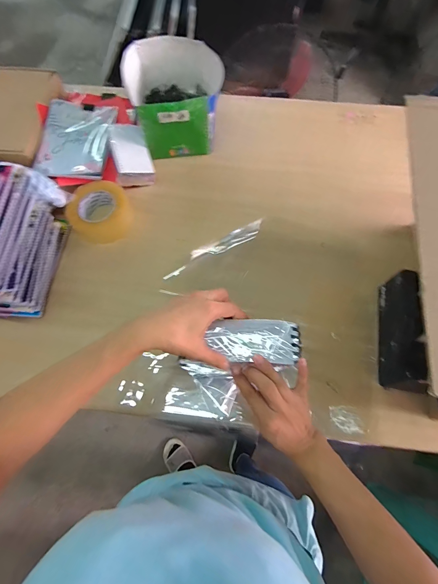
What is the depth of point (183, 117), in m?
0.654
